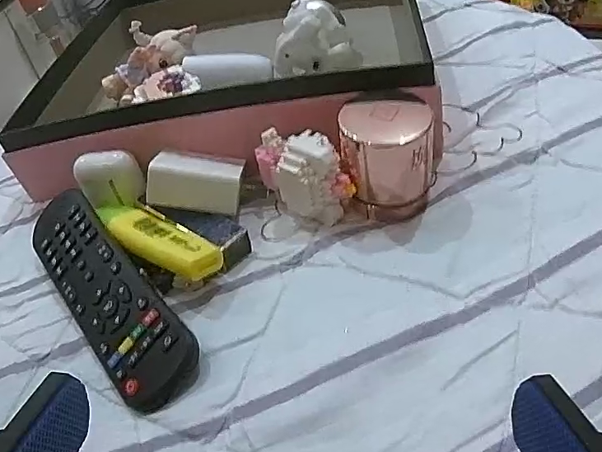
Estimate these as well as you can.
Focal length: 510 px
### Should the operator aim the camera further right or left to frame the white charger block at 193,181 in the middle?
left

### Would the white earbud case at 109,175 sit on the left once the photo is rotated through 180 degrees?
no

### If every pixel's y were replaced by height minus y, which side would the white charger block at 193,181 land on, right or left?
left

